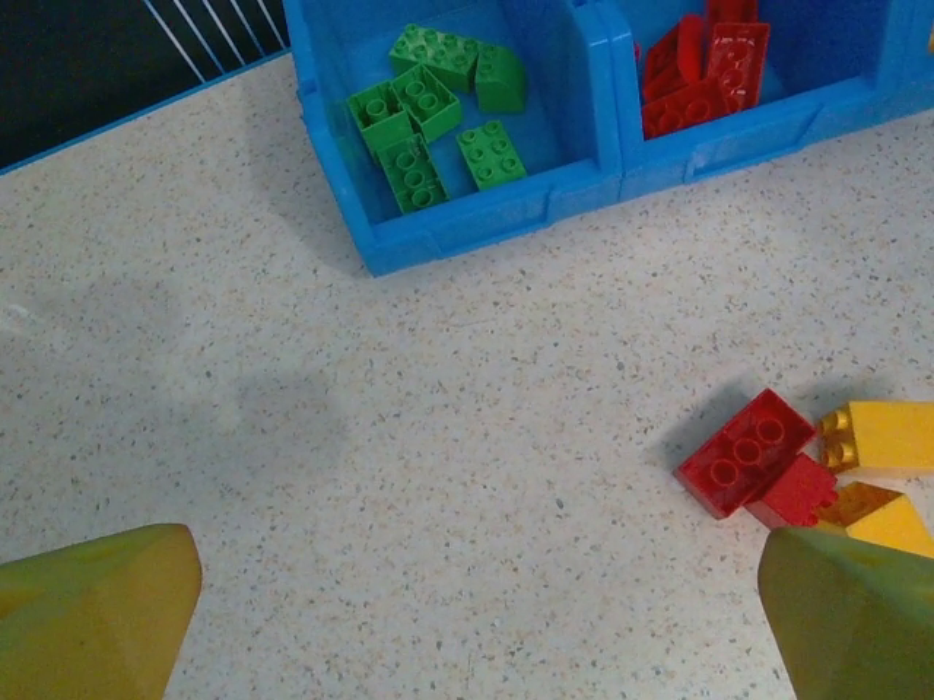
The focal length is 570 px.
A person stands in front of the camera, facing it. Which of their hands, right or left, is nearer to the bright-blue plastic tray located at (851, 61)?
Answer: left
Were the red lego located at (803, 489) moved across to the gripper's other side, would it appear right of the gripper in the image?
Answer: no
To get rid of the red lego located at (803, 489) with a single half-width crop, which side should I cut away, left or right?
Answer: right
